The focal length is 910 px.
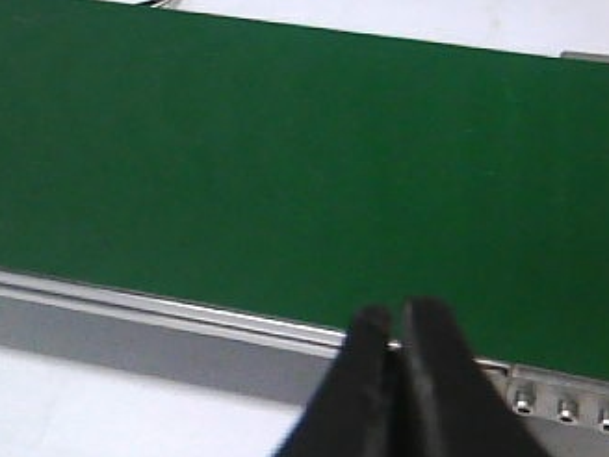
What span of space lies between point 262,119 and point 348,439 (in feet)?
1.03

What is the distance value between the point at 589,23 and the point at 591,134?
0.518 ft

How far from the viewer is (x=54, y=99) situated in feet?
1.36

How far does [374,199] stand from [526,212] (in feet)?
0.20

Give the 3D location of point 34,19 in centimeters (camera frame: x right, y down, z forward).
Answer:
(-12.9, -10.0, 44.5)

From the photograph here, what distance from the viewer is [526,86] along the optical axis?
38.2 cm

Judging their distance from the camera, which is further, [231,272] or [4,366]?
[4,366]

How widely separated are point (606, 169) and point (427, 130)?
0.07m

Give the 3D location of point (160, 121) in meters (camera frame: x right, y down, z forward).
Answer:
(-0.061, -0.046, 0.397)

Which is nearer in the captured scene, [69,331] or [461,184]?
[461,184]

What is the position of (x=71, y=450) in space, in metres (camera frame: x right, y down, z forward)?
(-0.093, 0.088, 0.395)

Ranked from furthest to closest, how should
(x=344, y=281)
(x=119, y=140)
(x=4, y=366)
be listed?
(x=4, y=366) → (x=119, y=140) → (x=344, y=281)

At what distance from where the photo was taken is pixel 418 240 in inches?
13.62

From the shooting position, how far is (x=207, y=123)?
0.39 metres

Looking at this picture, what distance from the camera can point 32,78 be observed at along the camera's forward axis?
1.385 feet

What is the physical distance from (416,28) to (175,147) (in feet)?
0.61

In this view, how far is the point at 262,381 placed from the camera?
40.0 cm

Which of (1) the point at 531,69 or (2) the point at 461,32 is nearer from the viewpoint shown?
(1) the point at 531,69

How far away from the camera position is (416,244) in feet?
1.13

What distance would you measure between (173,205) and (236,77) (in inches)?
2.79

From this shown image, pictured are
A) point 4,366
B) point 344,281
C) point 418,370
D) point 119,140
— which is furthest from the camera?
point 4,366

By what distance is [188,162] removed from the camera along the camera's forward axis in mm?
382

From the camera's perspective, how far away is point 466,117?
37.6cm
